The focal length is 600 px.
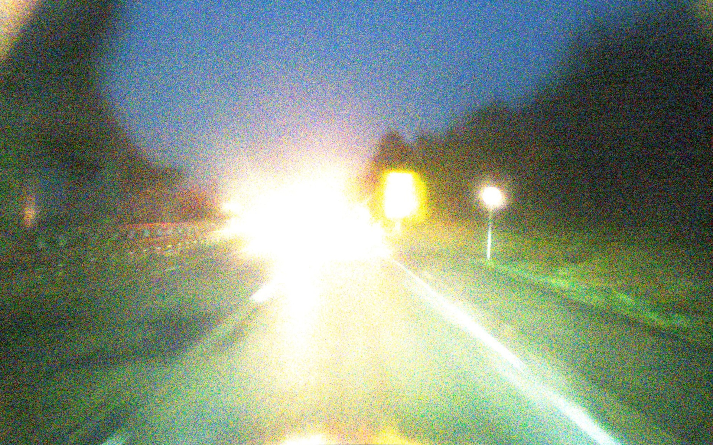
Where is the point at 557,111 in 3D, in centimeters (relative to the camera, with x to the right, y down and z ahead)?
(791, -417, 2437)

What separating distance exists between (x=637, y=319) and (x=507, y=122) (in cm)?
1379

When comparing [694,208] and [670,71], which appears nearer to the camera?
[694,208]

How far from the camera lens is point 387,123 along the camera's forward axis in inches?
2206

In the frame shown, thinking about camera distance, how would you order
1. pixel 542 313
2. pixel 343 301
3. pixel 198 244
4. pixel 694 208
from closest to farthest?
pixel 542 313 → pixel 343 301 → pixel 694 208 → pixel 198 244

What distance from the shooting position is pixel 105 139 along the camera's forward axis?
100 ft

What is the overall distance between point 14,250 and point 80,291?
150 centimetres

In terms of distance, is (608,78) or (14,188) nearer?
(14,188)

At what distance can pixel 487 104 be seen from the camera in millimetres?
22162

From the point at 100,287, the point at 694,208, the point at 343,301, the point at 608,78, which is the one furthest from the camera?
the point at 608,78

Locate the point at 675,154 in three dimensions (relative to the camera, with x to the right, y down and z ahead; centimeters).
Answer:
(900, -178, 1721)

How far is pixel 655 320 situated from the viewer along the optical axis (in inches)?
353

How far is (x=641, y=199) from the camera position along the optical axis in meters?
19.3

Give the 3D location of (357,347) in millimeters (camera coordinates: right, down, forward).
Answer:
(-57, 1487, 7266)

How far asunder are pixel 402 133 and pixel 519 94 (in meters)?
34.3

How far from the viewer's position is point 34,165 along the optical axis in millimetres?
11616

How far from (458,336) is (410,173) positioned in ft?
161

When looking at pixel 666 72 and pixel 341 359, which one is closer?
pixel 341 359

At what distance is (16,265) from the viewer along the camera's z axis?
10398mm

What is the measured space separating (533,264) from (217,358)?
48.6ft

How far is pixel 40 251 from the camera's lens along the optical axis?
12193 mm

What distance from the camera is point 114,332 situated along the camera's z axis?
8.04 meters

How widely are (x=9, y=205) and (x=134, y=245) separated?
17.8 ft
